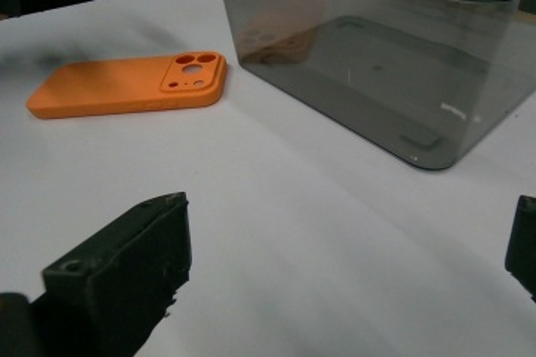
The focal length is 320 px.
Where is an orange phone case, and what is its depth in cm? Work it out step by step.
Location: (170, 82)
Edge pixels: (33, 94), (225, 76)
Span in the image = sqrt((225 - 33)^2 + (94 - 76)^2) = 193 px
Real span: about 15.7 cm
Depth = focal length * real span / span in the image = 320 * 15.7 / 193 = 26.0 cm
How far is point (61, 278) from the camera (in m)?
0.05
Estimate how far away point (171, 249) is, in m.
0.07
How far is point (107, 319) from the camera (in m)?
0.06
